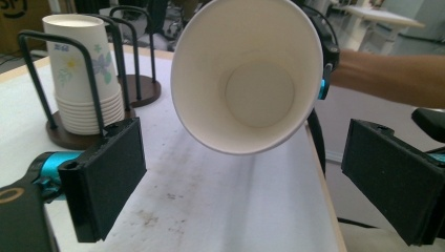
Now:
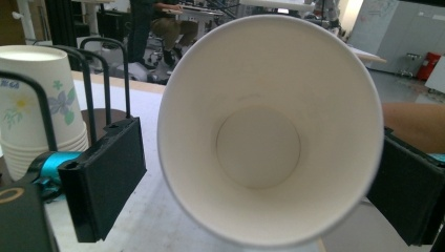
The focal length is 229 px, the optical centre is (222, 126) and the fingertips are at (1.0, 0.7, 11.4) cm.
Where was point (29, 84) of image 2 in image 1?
[77, 46]
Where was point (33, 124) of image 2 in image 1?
[80, 82]
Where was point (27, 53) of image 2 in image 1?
[71, 20]
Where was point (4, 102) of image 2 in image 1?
[58, 63]
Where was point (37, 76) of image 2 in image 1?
[81, 40]
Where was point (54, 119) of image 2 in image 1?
[96, 78]
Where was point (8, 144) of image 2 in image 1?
[62, 99]
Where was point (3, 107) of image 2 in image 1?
[57, 68]
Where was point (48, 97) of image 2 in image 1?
[91, 58]
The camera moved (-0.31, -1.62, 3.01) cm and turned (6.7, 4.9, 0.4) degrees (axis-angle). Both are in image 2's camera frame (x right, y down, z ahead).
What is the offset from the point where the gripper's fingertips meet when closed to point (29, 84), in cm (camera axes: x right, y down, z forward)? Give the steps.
In image 1: (77, 46)
Lens distortion: small
Without the rotation = (77, 46) rotated by (-6.7, -4.9, -0.4) degrees = (53, 72)
Disparity in x = 53 - 29 = 24 px
Pixels from centre = 53 - 222 = -169 px
Depth = (focal length × move right - pixels from centre × move ahead) / disparity = (229 × (-0.31) - (-169) × 3.01) / 24 = (-70.99 - (-508.69)) / 24 = 437.7 / 24 = 18.2 cm
Right of the camera ≈ -15.5 cm
Down from the camera ≈ -3.4 cm
From the fingertips = (right, down, depth) - fingertips = (-15.5, -3.4, 18.2) - (1.0, 0.7, 11.4) = (-16.5, -4.1, 6.8) cm
Would the fingertips close on that exact spot? no
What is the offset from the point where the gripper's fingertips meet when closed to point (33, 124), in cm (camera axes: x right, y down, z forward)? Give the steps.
In image 1: (80, 82)
Lens distortion: small
Without the rotation = (80, 82) rotated by (-6.7, -4.9, -0.4) degrees = (54, 109)
Disparity in x = 54 - 33 = 21 px
Pixels from centre = 54 - 222 = -168 px
Depth = (focal length × move right - pixels from centre × move ahead) / disparity = (229 × (-0.31) - (-168) × 3.01) / 21 = (-70.99 - (-505.68)) / 21 = 434.69 / 21 = 20.7 cm
Right of the camera ≈ -17.4 cm
Down from the camera ≈ -0.2 cm
From the fingertips = (right, down, depth) - fingertips = (-17.4, -0.2, 20.7) - (1.0, 0.7, 11.4) = (-18.4, -0.9, 9.3) cm
Would the fingertips close on that exact spot? no
